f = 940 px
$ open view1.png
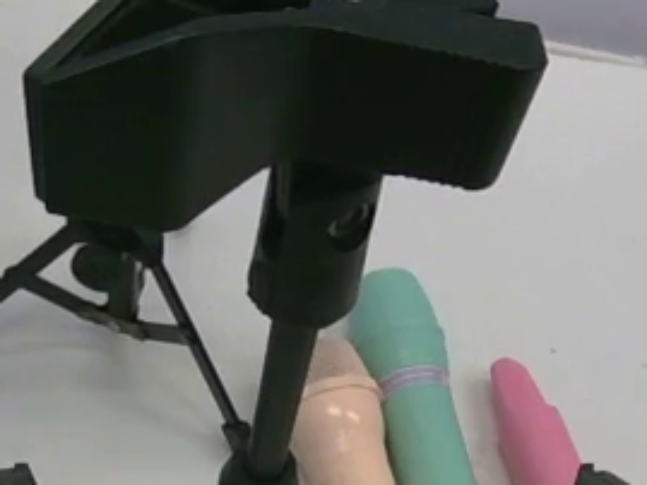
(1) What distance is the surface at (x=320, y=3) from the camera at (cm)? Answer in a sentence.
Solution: Measured from the camera, the surface at (x=320, y=3) is 14.7 cm away.
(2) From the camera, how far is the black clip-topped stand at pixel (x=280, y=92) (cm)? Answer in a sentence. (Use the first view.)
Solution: The z-distance from the camera to the black clip-topped stand at pixel (x=280, y=92) is 14.7 cm.
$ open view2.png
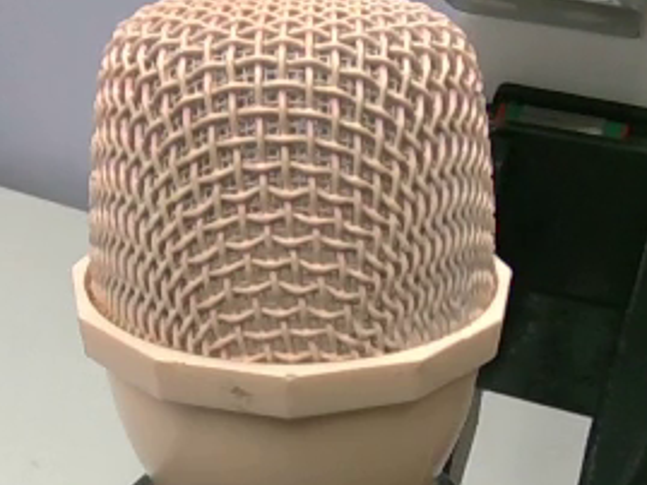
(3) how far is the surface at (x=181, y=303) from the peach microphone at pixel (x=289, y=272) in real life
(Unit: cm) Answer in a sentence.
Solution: The peach microphone at pixel (x=289, y=272) and the surface at (x=181, y=303) sit about 1.1 cm from each other.
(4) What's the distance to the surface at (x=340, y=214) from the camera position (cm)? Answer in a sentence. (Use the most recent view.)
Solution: The depth of the surface at (x=340, y=214) is 9.3 cm.
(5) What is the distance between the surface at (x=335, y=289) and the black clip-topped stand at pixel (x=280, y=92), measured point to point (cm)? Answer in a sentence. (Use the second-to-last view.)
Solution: The segment joining the surface at (x=335, y=289) and the black clip-topped stand at pixel (x=280, y=92) has a length of 5.6 cm.
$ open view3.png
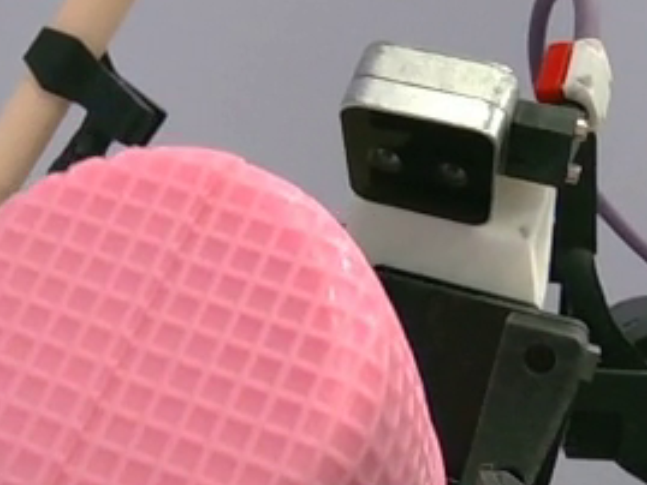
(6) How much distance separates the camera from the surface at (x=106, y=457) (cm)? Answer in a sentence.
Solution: The z-distance from the camera to the surface at (x=106, y=457) is 6.9 cm.
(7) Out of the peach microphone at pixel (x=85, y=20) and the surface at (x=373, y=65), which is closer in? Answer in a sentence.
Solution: Checking the peach microphone at pixel (x=85, y=20) against the surface at (x=373, y=65), the one with less depth is the surface at (x=373, y=65).
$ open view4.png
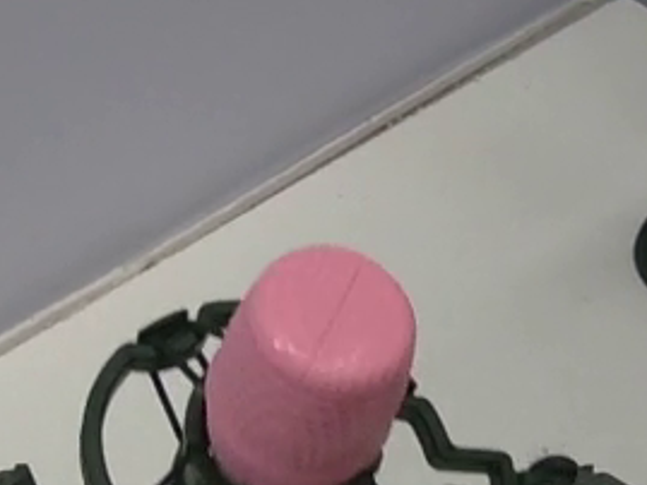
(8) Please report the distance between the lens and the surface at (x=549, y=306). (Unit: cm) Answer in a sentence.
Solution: Measured from the camera, the surface at (x=549, y=306) is 68.8 cm away.
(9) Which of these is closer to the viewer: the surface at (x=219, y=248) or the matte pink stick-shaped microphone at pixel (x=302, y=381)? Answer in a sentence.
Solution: Between the surface at (x=219, y=248) and the matte pink stick-shaped microphone at pixel (x=302, y=381), the one closer to the camera is the matte pink stick-shaped microphone at pixel (x=302, y=381).
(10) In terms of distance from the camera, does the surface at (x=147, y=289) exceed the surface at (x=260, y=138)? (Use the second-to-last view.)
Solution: No.
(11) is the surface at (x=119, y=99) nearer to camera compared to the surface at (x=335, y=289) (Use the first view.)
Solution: Yes.
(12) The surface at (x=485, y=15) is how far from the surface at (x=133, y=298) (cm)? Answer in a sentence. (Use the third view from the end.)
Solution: The distance of the surface at (x=133, y=298) from the surface at (x=485, y=15) is about 12.7 cm.
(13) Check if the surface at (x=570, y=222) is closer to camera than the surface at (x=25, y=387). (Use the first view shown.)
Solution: No.
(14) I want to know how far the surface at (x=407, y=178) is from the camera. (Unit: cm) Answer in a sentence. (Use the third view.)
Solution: The estimated depth of the surface at (x=407, y=178) from the camera is 25.9 cm.
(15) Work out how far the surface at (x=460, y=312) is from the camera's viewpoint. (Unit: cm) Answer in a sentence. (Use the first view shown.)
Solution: The camera depth at the surface at (x=460, y=312) is 51.5 cm.
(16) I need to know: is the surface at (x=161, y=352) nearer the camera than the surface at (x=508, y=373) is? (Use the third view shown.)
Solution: Yes.
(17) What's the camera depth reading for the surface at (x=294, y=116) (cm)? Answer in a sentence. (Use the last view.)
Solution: From where the picture was taken, the surface at (x=294, y=116) is about 79.9 cm away.
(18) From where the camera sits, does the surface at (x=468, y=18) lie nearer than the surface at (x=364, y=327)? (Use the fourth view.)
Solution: No.
